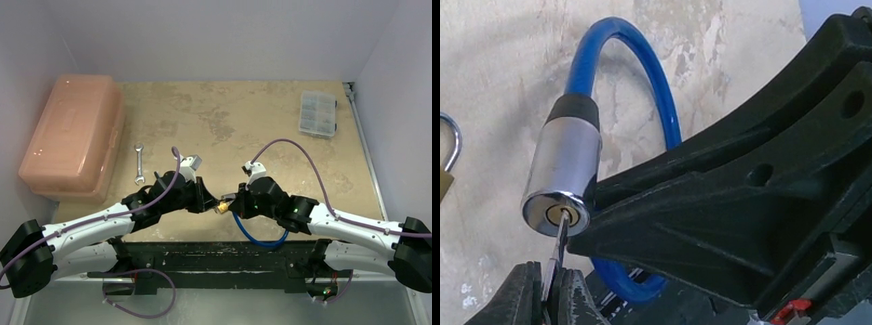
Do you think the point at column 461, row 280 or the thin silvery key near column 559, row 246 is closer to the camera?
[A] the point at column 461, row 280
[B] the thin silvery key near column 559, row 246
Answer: [B]
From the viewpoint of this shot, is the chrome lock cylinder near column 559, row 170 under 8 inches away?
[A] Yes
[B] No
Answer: [A]
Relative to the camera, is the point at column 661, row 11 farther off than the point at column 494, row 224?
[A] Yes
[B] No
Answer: [A]
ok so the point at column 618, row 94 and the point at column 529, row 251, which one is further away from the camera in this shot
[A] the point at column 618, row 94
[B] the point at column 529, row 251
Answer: [A]
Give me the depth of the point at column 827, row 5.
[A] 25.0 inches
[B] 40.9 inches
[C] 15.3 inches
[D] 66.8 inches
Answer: [A]
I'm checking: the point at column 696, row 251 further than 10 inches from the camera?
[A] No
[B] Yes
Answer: [A]
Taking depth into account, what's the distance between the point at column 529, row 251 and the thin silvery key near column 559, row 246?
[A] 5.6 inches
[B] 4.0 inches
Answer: [A]
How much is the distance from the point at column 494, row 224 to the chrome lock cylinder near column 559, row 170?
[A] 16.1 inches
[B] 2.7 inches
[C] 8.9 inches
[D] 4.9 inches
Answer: [D]
